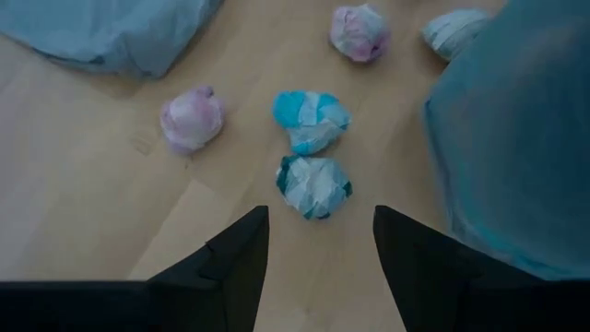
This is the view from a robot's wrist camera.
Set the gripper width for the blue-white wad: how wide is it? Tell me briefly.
Looks like 5.3 cm.
